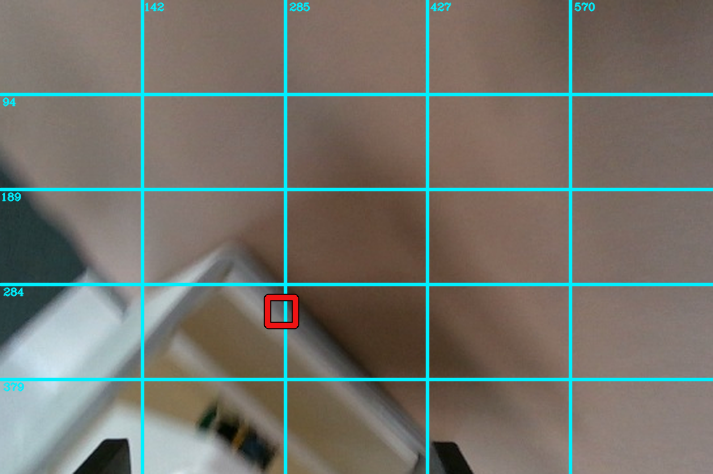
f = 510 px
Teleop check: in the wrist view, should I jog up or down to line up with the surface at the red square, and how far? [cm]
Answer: up by 1.1
